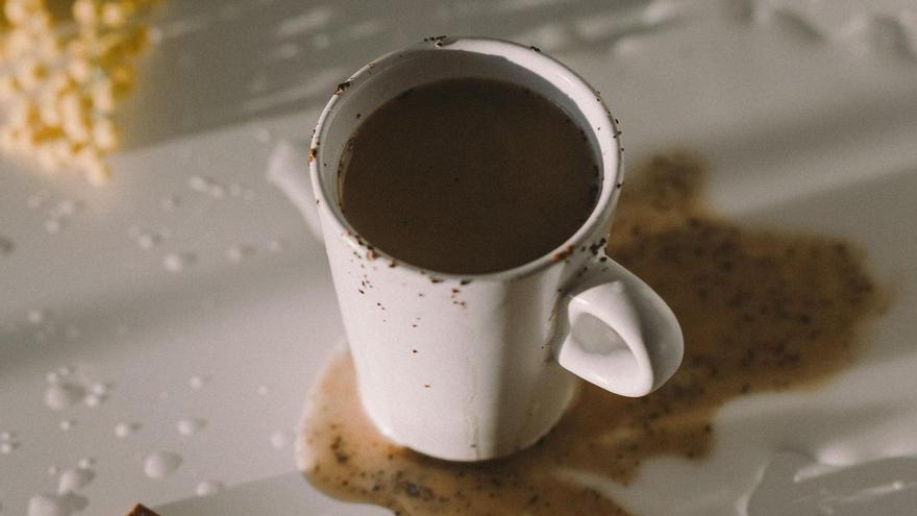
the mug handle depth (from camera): 42.8 cm
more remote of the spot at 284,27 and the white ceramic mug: the spot at 284,27
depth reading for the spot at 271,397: 53.2 cm
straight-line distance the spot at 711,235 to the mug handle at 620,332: 14.1 cm
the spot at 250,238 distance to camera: 56.2 cm
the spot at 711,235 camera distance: 55.8 cm
